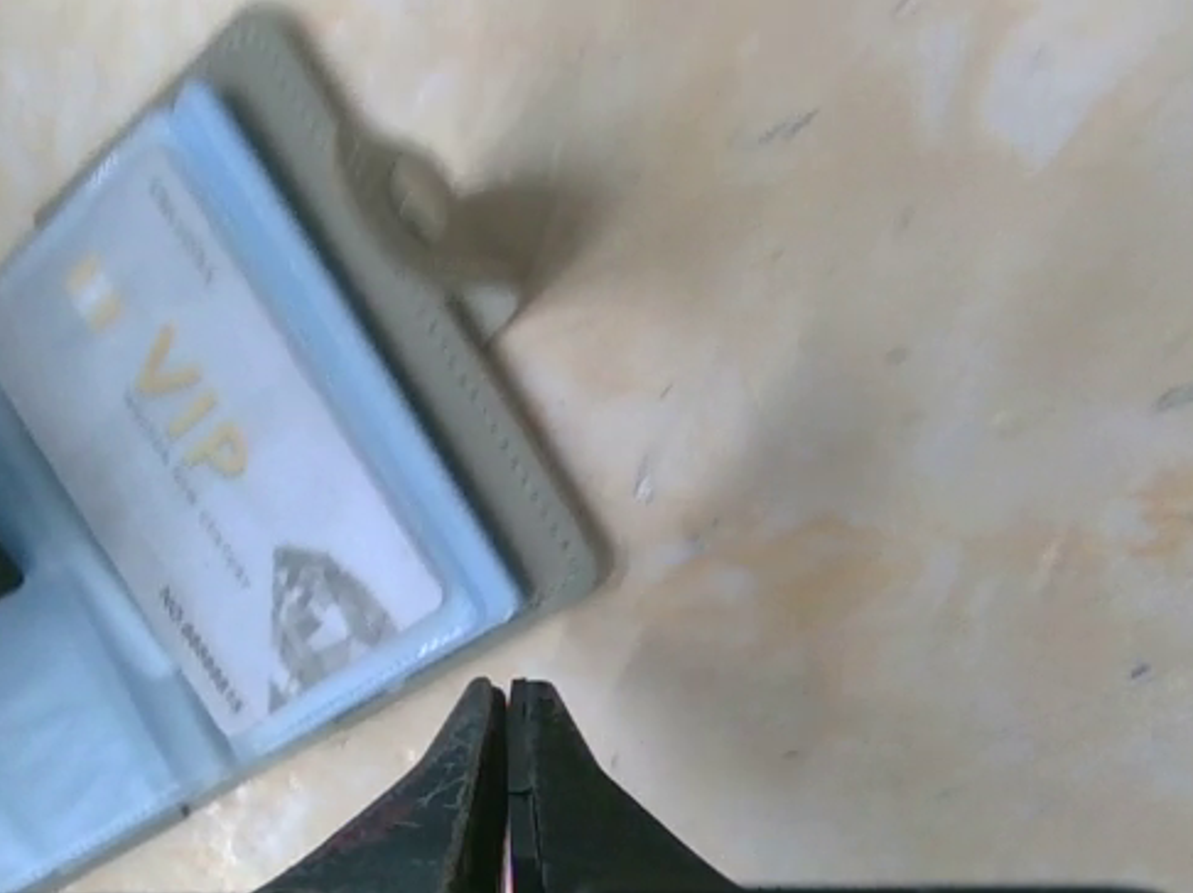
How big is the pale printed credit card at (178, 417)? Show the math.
True size ≈ 8.9 cm
Opposite edges: (55, 221), (337, 670)
Size in pixels = √((337 - 55)² + (670 - 221)²) = 530 px
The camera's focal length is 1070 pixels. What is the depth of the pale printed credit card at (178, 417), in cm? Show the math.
Distance = focal length · true size / size in pixels = 1070 · 8.9 / 530 = 18.0 cm
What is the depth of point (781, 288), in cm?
14.6
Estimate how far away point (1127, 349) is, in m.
0.132
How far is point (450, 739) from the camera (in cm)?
11.8
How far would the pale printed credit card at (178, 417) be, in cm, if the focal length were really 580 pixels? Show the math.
Distance = focal length · true size / size in pixels = 580 · 8.9 / 530 = 9.7 cm
